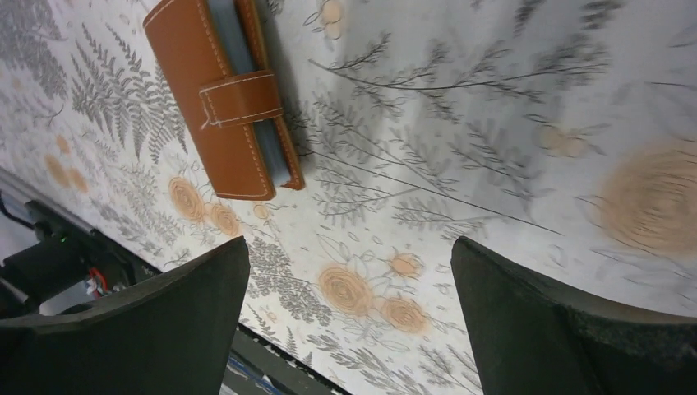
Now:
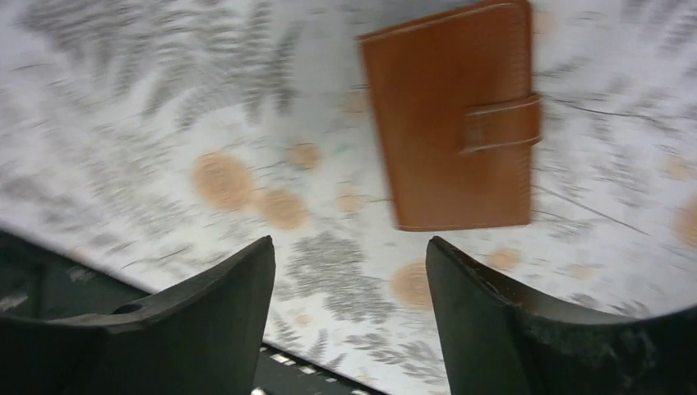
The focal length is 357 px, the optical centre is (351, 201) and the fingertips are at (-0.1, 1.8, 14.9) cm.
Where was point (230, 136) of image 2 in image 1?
[178, 163]
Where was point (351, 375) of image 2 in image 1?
[324, 375]
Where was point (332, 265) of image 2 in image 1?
[272, 267]
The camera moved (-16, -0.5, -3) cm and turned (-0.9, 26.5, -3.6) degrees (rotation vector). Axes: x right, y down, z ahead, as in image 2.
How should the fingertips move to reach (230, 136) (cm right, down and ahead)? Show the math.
Match in image 1: (178, 163)
Lens distortion: small
Corrected for the turn = (178, 163) rotated by (0.9, -26.5, 3.6) degrees = (-107, 115)
Disparity in x = -107 - 230 = -337 px
Pixels from centre = -107 - 351 = -458 px
Depth = (focal length * move right - pixels from centre * move ahead) / disparity = (357 * (-16) - (-458) * (-3)) / (-337) = (-5712 - 1374) / (-337) = -7086 / (-337) = 21.0 cm
Right of the camera = (x - centre x) * depth / focal length = (230 - 351) * 21.0 / 357 = -7.1 cm
Down from the camera = (y - centre y) * depth / focal length = (136 - 201) * 21.0 / 357 = -3.8 cm
From the fingertips = (right, down, depth) - fingertips = (-7.1, -3.8, 21.0) - (-0.1, 1.8, 14.9) = (-7.0, -5.6, 6.1) cm
If I closed now, would that point be between the fingertips? no
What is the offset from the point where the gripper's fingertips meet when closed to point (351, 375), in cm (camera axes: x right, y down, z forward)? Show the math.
Match in image 1: (324, 375)
Lens distortion: small
Corrected for the turn = (324, 375) rotated by (0.9, -26.5, 3.6) degrees = (125, 389)
Disparity in x = 125 - 351 = -226 px
Pixels from centre = 125 - 351 = -226 px
Depth = (focal length * move right - pixels from centre * move ahead) / disparity = (357 * (-16) - (-226) * (-3)) / (-226) = (-5712 - 678) / (-226) = -6390 / (-226) = 28.3 cm
Right of the camera = (x - centre x) * depth / focal length = (351 - 351) * 28.3 / 357 = 0.0 cm
Down from the camera = (y - centre y) * depth / focal length = (375 - 201) * 28.3 / 357 = 13.8 cm
From the fingertips = (right, down, depth) - fingertips = (0.0, 13.8, 28.3) - (-0.1, 1.8, 14.9) = (0.1, 12.0, 13.4) cm
If I closed now, would that point be between the fingertips? no
